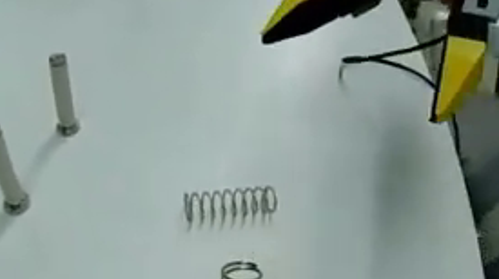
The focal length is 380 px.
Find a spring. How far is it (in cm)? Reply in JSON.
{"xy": [229, 202], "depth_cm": 23.0}
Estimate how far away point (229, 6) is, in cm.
44.2
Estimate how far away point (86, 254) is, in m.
0.190
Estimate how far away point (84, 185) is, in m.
0.221
